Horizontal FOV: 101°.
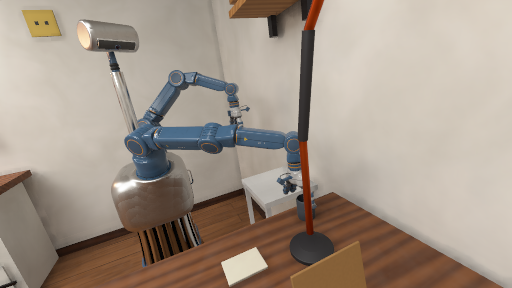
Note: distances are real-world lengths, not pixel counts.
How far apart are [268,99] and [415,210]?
1017mm

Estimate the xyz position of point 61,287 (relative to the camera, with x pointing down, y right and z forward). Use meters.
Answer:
(1.107, -1.501, 1.646)

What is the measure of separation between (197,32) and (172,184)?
1.671 meters

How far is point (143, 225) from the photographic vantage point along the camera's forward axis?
3.288 feet

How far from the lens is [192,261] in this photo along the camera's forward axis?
69.0cm

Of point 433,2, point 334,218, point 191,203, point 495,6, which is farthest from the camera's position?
point 191,203

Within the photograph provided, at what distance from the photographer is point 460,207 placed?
0.572 metres

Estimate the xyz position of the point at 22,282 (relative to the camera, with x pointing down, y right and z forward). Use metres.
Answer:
(0.989, -1.667, 1.523)

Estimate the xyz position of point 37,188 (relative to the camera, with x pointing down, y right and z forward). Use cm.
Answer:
(38.1, -187.3, 182.9)

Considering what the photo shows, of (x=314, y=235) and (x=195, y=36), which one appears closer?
(x=314, y=235)

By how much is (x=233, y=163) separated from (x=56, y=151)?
160.8cm

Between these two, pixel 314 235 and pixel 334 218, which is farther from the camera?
pixel 334 218

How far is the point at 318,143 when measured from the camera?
41.96 inches

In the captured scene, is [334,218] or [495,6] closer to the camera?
[495,6]

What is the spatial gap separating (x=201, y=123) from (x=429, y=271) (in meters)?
2.077

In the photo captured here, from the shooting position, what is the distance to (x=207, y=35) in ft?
6.948

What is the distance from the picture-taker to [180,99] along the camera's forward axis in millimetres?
2139

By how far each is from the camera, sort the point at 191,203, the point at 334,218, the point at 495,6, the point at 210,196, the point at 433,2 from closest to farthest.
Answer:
the point at 495,6
the point at 433,2
the point at 334,218
the point at 191,203
the point at 210,196

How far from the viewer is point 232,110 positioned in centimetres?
121.9

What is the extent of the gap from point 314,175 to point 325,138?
0.826 feet

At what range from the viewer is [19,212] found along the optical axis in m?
1.637

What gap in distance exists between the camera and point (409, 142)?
655mm

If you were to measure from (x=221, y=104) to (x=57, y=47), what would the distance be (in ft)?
4.579
